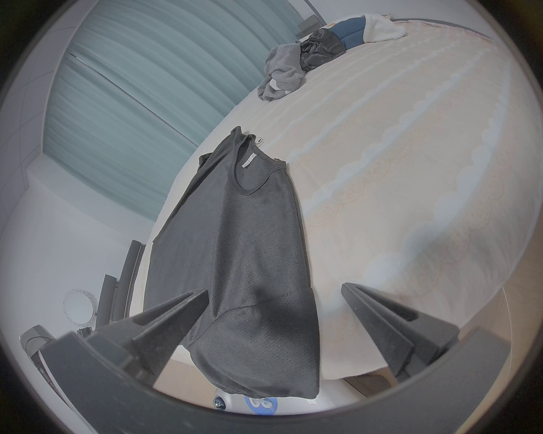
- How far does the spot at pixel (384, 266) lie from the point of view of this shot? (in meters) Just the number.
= 0.071
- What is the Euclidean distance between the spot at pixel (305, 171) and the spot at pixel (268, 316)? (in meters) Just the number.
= 0.142
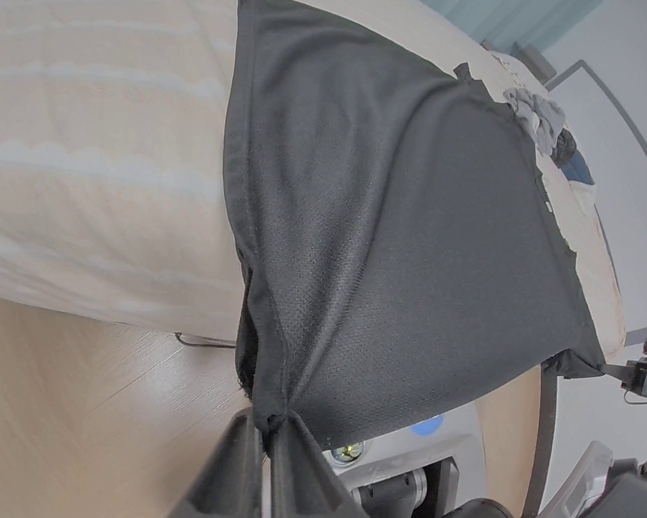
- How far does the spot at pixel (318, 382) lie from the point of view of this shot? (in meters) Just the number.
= 0.127
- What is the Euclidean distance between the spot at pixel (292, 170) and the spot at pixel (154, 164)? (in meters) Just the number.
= 0.081
